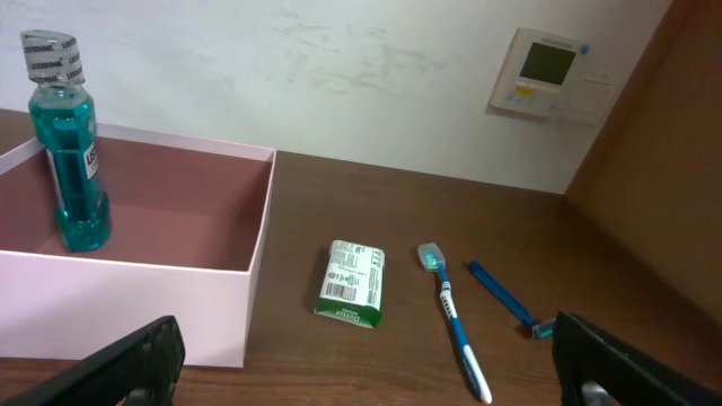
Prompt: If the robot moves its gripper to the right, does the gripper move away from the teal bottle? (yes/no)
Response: Yes.

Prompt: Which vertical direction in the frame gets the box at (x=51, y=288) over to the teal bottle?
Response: Up.

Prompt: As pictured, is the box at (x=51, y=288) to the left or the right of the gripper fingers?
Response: Left.

